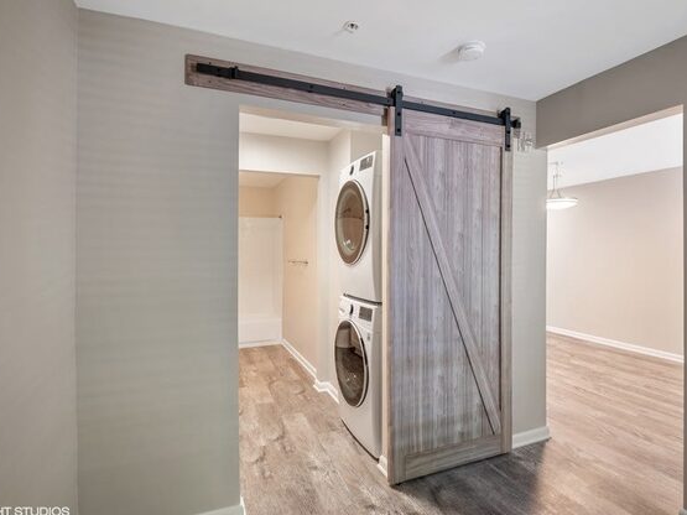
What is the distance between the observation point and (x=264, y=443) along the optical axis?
8.82 ft

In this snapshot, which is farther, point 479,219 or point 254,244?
point 254,244

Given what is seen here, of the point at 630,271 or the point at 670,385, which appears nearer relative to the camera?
the point at 670,385

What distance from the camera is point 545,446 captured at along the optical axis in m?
2.56

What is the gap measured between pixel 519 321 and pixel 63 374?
251 cm

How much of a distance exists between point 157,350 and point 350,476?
133 centimetres

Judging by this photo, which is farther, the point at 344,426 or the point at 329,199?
the point at 329,199

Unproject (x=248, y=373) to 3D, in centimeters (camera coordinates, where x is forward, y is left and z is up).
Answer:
(426, 103, -126)

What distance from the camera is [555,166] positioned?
4.63 meters

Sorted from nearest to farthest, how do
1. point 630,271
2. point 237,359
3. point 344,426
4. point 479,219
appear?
point 237,359
point 479,219
point 344,426
point 630,271

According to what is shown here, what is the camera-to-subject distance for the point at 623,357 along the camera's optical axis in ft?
15.6

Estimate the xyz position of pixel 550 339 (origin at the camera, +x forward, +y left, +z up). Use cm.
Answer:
(581, -323, -128)

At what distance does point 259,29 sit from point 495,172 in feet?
5.26

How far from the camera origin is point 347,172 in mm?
2817

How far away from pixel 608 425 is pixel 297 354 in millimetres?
3268

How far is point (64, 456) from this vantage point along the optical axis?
156cm

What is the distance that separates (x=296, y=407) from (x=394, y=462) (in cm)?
130

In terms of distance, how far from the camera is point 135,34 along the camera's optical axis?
69.5 inches

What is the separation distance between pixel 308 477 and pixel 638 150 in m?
4.33

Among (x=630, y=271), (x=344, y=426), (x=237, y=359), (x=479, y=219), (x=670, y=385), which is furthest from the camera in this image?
(x=630, y=271)

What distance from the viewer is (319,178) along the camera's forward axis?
3.79m

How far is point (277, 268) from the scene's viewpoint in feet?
19.9

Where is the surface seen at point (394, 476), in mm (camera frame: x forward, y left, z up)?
(2178, -294, -1248)
